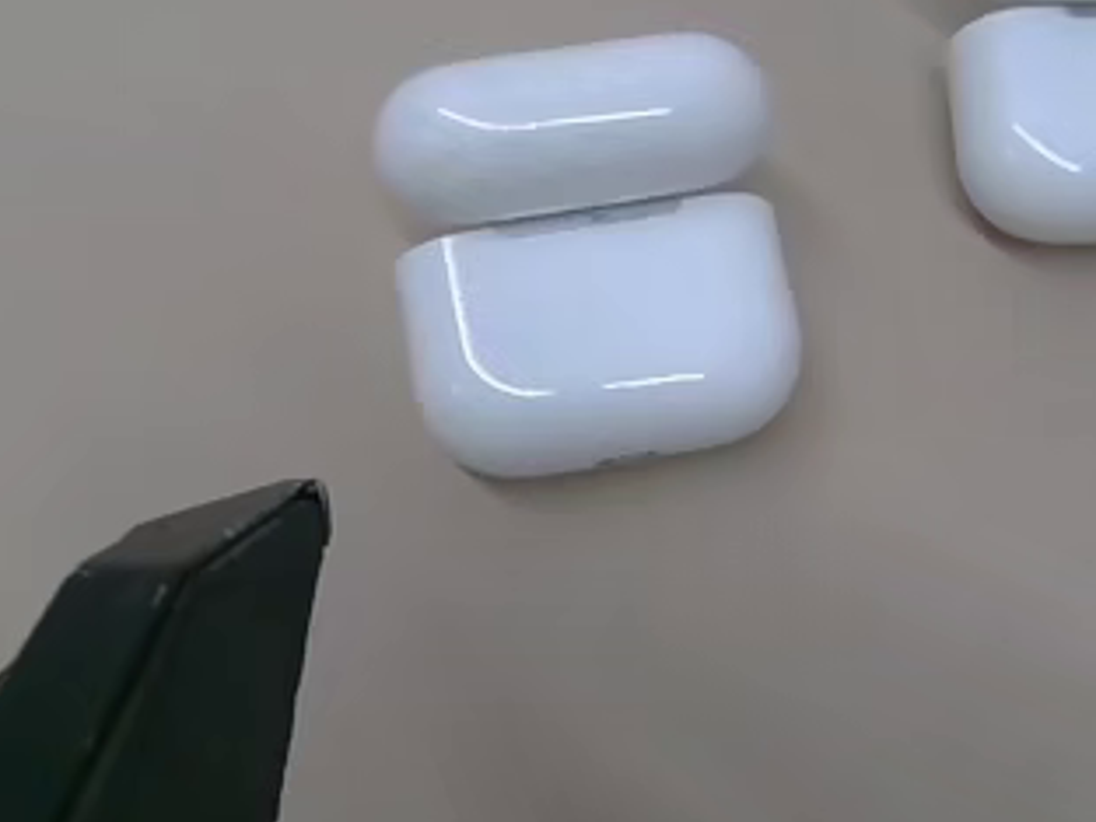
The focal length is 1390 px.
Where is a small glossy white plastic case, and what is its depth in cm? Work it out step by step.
Location: (604, 320)
Opposite edges: (561, 50), (619, 459)
Apparent span = √((619 − 561)² + (459 − 50)²) = 413 px
True span ≈ 5.0 cm
Distance from the camera = focal length × true span ÷ apparent span = 1390 × 5.0 ÷ 413 = 16.8 cm
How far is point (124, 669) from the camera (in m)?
0.067
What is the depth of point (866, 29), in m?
0.199
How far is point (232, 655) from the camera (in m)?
0.080
